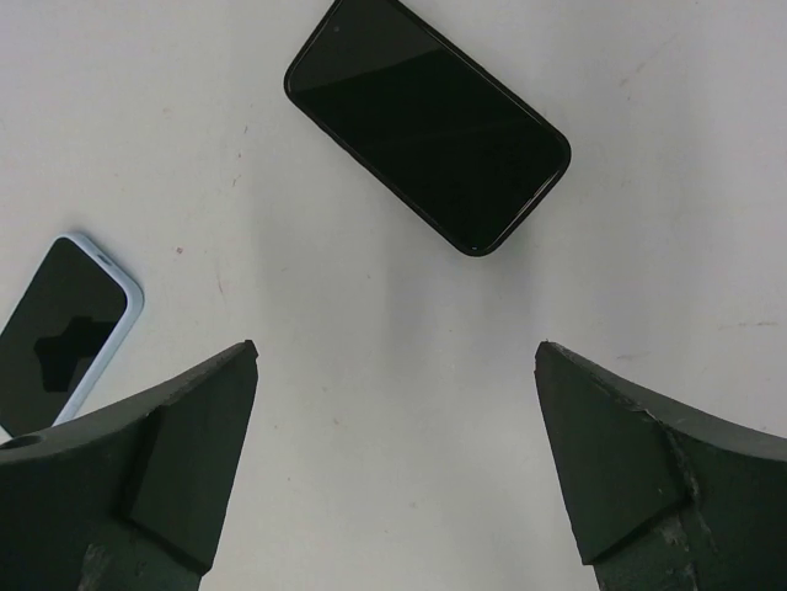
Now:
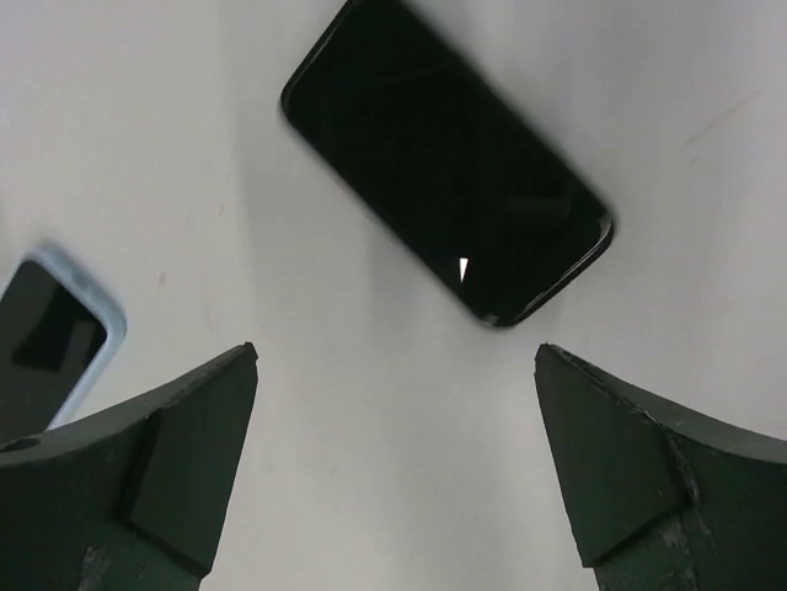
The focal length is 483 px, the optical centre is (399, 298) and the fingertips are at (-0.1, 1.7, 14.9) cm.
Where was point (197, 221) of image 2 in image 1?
[211, 196]
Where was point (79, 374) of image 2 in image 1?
[100, 346]
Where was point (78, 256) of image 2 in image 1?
[103, 236]
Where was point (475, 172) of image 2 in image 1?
[450, 121]
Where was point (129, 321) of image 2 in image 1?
[147, 293]
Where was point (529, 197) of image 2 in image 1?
[495, 138]
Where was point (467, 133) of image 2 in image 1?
[441, 90]
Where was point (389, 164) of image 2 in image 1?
[378, 123]
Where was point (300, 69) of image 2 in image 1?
[301, 54]
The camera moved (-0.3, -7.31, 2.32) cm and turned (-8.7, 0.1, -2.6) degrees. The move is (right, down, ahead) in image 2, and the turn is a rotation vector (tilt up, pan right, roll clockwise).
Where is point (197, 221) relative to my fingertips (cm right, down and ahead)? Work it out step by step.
In image 1: (211, 196)
Lens distortion: small
Corrected for the turn = (211, 196) rotated by (8.7, -0.1, 2.6) degrees = (208, 107)
Disparity in y = 107 - 221 = -114 px
Pixels from centre = 107 - 298 = -191 px
Depth = (focal length × move down - pixels from centre × move ahead) / disparity = (483 × (-7.31) - (-191) × 2.32) / (-114) = (-3530.73 - (-443.12)) / (-114) = -3087.61 / (-114) = 27.1 cm
Right of the camera = (x - centre x) × depth / focal length = (197 - 399) × 27.1 / 483 = -11.3 cm
Down from the camera = (y - centre y) × depth / focal length = (221 - 298) × 27.1 / 483 = -4.3 cm
Offset = (right, down, depth) - fingertips = (-11.3, -4.3, 27.1) - (-0.1, 1.7, 14.9) = (-11.2, -6.0, 12.2) cm
Between the fingers? no
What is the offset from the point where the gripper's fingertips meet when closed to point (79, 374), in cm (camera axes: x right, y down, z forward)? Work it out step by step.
In image 1: (100, 346)
Lens distortion: small
Corrected for the turn = (100, 346) rotated by (8.7, -0.1, 2.6) degrees = (99, 259)
Disparity in y = 259 - 374 = -115 px
Pixels from centre = 259 - 298 = -39 px
Depth = (focal length × move down - pixels from centre × move ahead) / disparity = (483 × (-7.31) - (-39) × 2.32) / (-115) = (-3530.73 - (-90.48)) / (-115) = -3440.25 / (-115) = 29.9 cm
Right of the camera ≈ -20.1 cm
Down from the camera ≈ 4.8 cm
Offset = (right, down, depth) - fingertips = (-20.1, 4.8, 29.9) - (-0.1, 1.7, 14.9) = (-20.0, 3.1, 15.0) cm
Between the fingers? no
